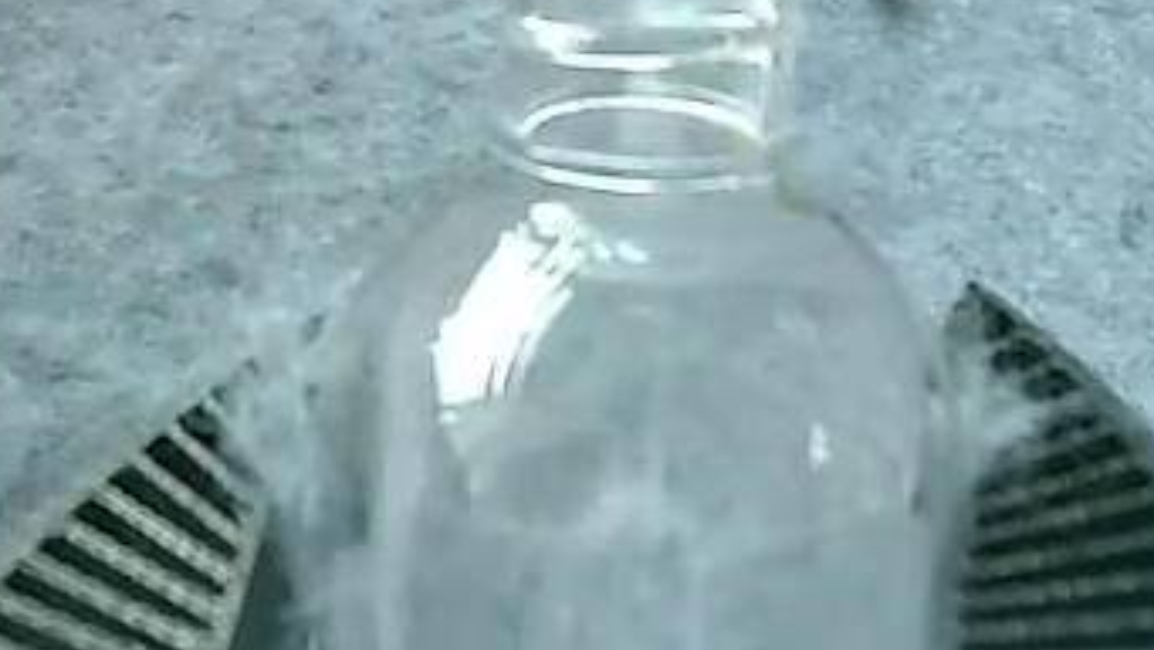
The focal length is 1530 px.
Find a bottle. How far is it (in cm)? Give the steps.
Pixel: (620, 519)
Endpoints: (315, 437), (941, 425)
Size in the image = sqrt((941 - 315)**2 + (437 - 425)**2) = 626 px
Real size ~ 4.6 cm
Depth = focal length * real size / size in the image = 1530 * 4.6 / 626 = 11.2 cm
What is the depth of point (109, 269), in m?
0.28
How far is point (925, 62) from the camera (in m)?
0.36
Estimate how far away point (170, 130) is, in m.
0.31
